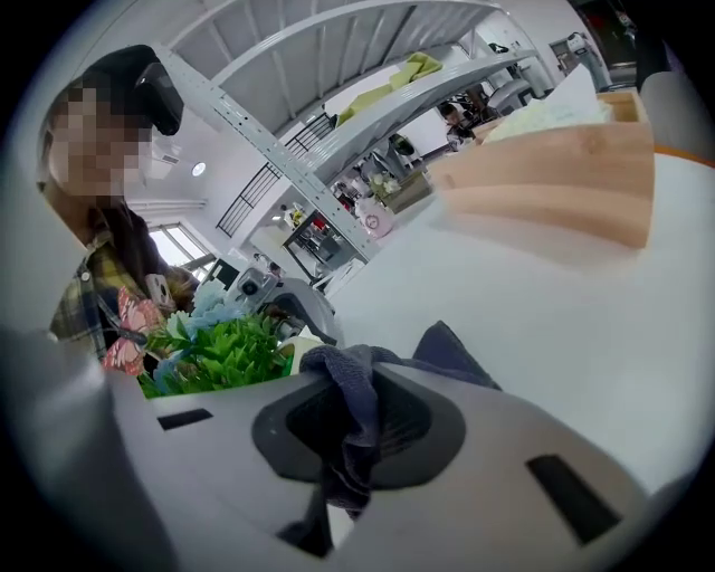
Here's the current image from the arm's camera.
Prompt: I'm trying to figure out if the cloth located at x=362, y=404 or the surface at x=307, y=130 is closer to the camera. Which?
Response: cloth located at x=362, y=404

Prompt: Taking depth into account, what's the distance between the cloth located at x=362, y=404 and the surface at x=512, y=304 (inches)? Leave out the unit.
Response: 4.6

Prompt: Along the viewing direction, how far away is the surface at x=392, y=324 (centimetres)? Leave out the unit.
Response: 17.5

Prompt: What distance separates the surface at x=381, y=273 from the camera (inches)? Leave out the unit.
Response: 10.7

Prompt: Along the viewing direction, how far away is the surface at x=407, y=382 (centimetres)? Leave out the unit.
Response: 6.8

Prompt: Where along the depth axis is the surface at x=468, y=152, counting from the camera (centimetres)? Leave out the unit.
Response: 12.8

